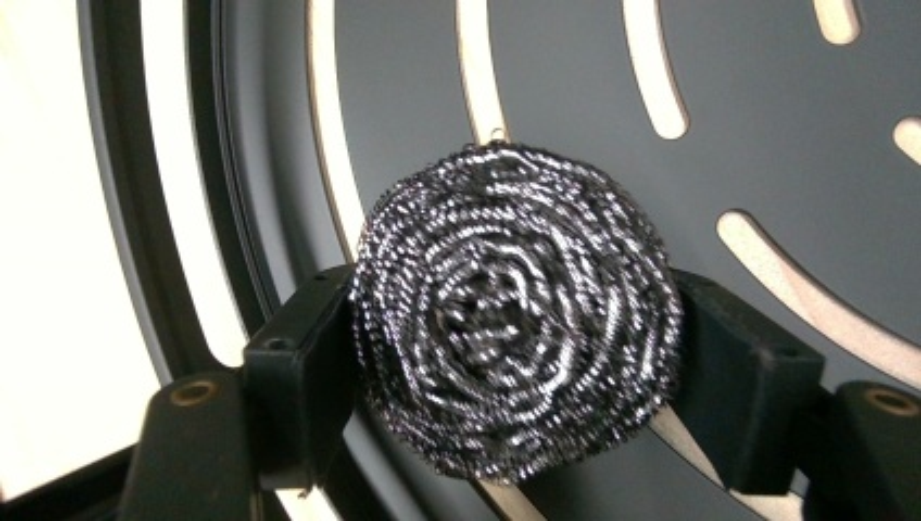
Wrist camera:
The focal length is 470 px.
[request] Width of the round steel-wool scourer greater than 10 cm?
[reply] No
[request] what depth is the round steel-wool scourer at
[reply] Looking through the camera, the round steel-wool scourer is about 6.4 cm away.
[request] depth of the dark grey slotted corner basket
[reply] Judging by eye, the dark grey slotted corner basket is 10.8 cm from the camera.
